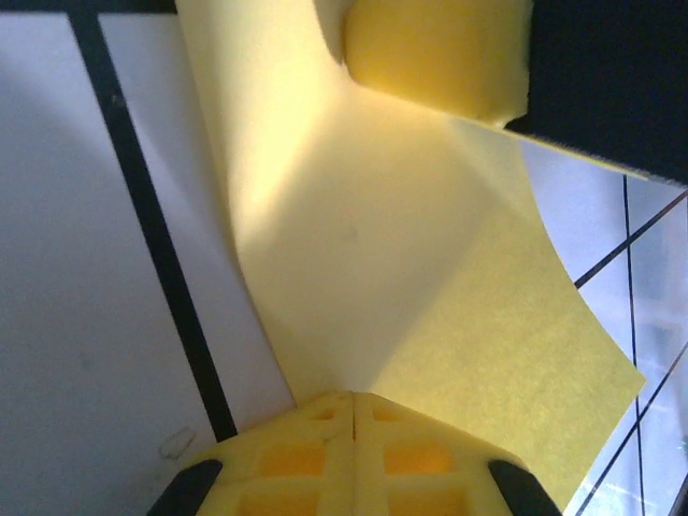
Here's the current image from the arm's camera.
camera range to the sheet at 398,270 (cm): 10.4
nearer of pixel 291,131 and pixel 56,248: pixel 56,248
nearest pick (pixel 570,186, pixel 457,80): pixel 457,80
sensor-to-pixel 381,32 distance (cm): 7.8
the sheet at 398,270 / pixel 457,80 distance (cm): 4.7
